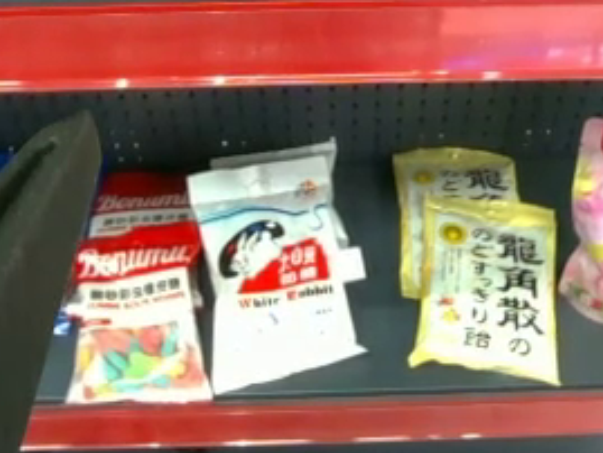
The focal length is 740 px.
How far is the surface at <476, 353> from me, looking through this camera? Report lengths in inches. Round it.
Approx. 27 in
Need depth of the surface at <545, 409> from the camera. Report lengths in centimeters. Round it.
Approx. 68 cm
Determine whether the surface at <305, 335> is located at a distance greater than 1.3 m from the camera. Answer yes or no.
No
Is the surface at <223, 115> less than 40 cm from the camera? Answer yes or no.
No
